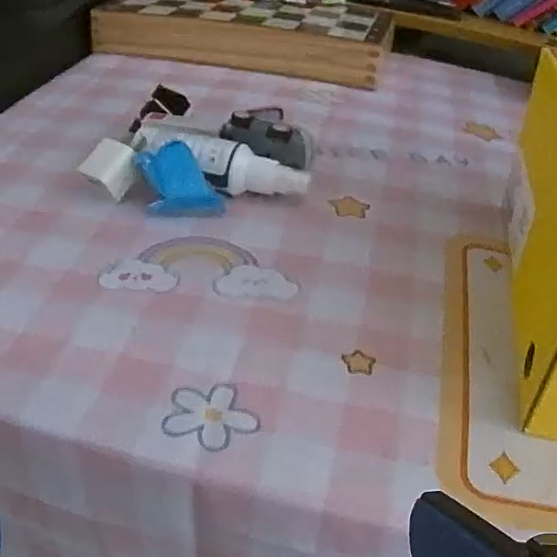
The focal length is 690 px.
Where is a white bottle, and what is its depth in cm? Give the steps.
Position in the image: (232, 168)
Opposite edges: (137, 132), (300, 193)
Span in the image = sqrt((300 - 137)^2 + (193 - 132)^2) = 174 px
Real span ≈ 11.0 cm
Depth = focal length * real span / span in the image = 690 * 11.0 / 174 = 43.6 cm
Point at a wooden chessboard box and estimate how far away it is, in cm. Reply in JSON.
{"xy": [222, 27], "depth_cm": 58.8}
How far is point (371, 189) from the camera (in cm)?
44.0
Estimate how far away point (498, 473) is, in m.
0.266
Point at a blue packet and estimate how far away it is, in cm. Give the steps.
Position in the image: (171, 168)
Opposite edges: (171, 141), (187, 214)
Span in the image = sqrt((187 - 171)^2 + (214 - 141)^2) = 75 px
Real span ≈ 4.4 cm
Depth = focal length * real span / span in the image = 690 * 4.4 / 75 = 40.5 cm
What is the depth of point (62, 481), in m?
0.296
